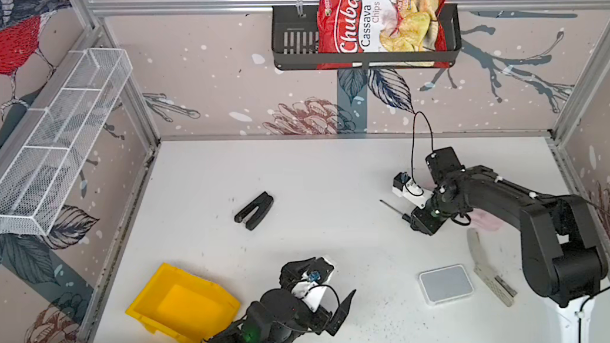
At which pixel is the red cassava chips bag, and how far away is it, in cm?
(354, 16), 89.1 cm
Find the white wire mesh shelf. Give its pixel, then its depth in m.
(22, 197), 0.710 m
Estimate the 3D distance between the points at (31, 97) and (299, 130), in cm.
65.2
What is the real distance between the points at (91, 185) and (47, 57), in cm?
29.3
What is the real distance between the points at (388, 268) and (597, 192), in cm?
59.7
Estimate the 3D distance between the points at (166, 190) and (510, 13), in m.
0.959
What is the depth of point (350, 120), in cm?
123.6
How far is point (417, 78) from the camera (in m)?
1.147
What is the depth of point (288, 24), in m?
0.948
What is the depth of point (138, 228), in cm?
105.8
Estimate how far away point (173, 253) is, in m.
1.005
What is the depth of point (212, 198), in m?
1.102
